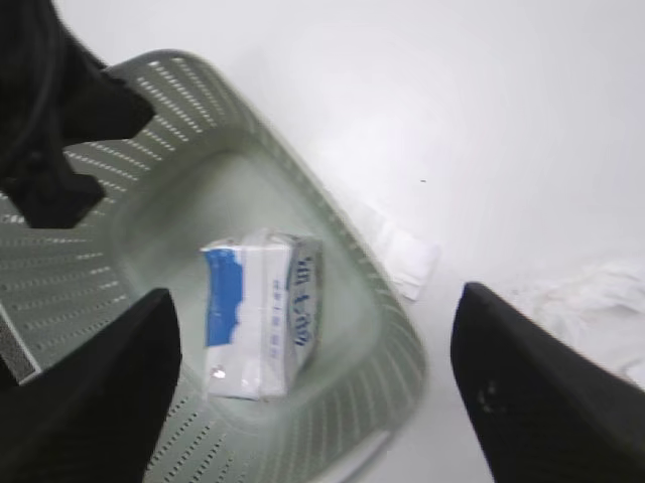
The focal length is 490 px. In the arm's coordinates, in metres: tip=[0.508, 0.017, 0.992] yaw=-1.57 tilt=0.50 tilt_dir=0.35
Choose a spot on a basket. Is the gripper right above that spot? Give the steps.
Basket: pixel (332, 257)
Spot straight below the gripper: (371, 272)
Error right in the image ≈ -0.027 m
Error up in the image ≈ 0.010 m
Image right, in the arm's axes = (cos(yaw), sin(yaw)) = (cos(-1.57), sin(-1.57)) = (0.001, -1.000)
Image up, in the arm's axes = (-sin(yaw), cos(yaw)) = (1.000, 0.001)
Move = error right × image right + error up × image up = -0.027 × (0.001, -1.000) + 0.010 × (1.000, 0.001) = (0.010, 0.027) m
New position = tip + move = (0.508, 0.017) + (0.010, 0.027) = (0.518, 0.044) m
Distance to move = √(0.010² + 0.027²) = 0.029 m
Lined up (within 0.02 m)? 0.029 ≥ 0.02, so no
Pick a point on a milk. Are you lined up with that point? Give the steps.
Milk: pixel (261, 317)
Spot straight below the gripper: (371, 272)
Error right in the image ≈ -0.050 m
Error up in the image ≈ -0.018 m
Image right, in the arm's axes = (cos(yaw), sin(yaw)) = (cos(-1.57), sin(-1.57)) = (0.001, -1.000)
Image up, in the arm's axes = (-sin(yaw), cos(yaw)) = (1.000, 0.001)
Move = error right × image right + error up × image up = -0.050 × (0.001, -1.000) + (-0.018) × (1.000, 0.001) = (-0.018, 0.050) m
New position = tip + move = (0.508, 0.017) + (-0.018, 0.050) = (0.490, 0.067) m
Distance to move = √((-0.018)² + 0.050²) = 0.053 m
Lined up (within 0.02 m)? 0.053 ≥ 0.02, so no
